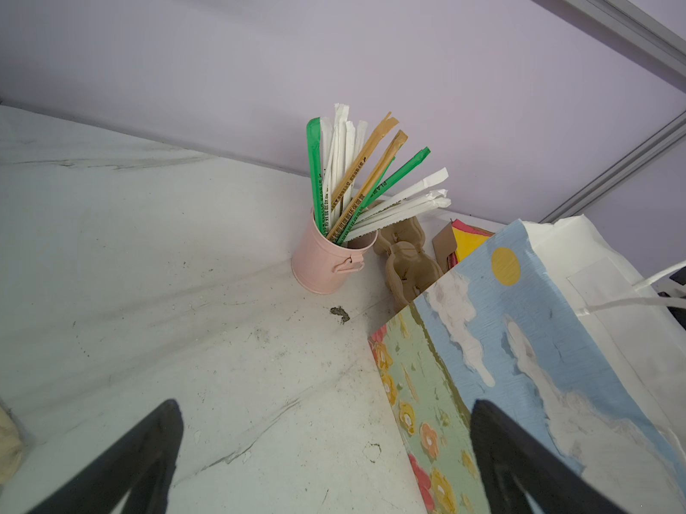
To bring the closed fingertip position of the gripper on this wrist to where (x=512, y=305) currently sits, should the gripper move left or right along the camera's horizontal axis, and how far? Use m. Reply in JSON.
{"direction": "right", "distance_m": 0.141}

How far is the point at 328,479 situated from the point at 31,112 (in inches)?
26.80

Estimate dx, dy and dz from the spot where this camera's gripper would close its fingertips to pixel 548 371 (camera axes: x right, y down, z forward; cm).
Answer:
(15.5, 2.9, 12.5)

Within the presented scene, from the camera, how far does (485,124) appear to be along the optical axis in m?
0.563

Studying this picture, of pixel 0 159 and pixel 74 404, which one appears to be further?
pixel 0 159

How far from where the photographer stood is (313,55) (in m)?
0.437

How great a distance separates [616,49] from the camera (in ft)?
1.572

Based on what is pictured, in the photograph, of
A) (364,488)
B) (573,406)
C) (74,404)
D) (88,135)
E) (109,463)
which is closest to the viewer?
(109,463)

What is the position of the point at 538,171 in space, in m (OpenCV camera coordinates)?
(0.444, -0.182, 0.679)

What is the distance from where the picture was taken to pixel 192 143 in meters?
0.522

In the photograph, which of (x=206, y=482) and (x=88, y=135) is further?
(x=88, y=135)

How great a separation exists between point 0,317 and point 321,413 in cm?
35.8

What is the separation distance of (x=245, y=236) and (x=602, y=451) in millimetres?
434

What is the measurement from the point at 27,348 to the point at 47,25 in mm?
399

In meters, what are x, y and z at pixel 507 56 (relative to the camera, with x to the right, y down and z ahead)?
(0.261, -0.299, 0.470)

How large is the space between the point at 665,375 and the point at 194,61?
24.47 inches

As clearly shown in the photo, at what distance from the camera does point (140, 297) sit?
1.133 ft

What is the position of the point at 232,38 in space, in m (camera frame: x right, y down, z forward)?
(-0.161, -0.295, 0.406)

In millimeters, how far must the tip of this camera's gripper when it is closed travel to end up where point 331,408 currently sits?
301

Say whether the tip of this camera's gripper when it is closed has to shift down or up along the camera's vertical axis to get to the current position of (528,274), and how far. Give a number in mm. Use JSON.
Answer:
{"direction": "up", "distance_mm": 37}

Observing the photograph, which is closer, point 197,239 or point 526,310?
point 526,310

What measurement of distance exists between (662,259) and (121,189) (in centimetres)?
99.7

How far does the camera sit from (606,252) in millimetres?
277

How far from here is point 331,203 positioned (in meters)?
0.394

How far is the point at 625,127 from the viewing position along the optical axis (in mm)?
606

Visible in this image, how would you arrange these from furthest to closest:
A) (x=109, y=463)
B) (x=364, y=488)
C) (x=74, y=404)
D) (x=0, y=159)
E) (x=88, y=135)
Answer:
(x=88, y=135), (x=0, y=159), (x=364, y=488), (x=74, y=404), (x=109, y=463)

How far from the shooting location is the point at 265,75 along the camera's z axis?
450mm
